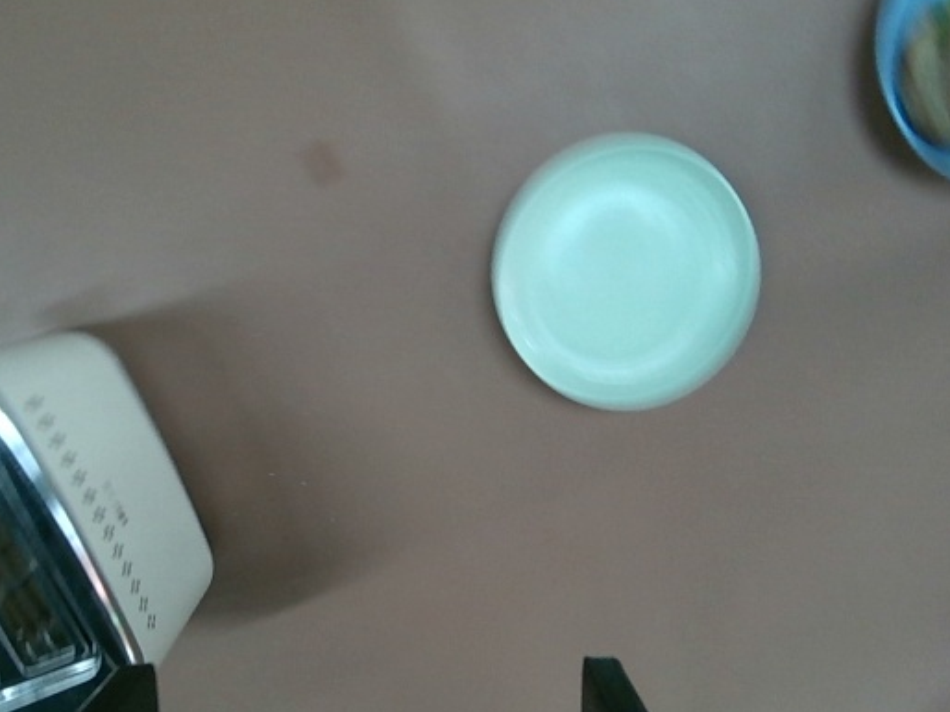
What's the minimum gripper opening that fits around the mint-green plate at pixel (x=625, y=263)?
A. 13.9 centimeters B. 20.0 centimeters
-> B
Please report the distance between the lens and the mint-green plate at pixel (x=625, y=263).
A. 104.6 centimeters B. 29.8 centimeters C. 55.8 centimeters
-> C
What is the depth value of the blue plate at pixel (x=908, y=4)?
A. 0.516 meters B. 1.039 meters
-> A
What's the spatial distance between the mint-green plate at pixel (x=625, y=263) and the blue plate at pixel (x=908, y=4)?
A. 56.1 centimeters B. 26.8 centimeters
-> B
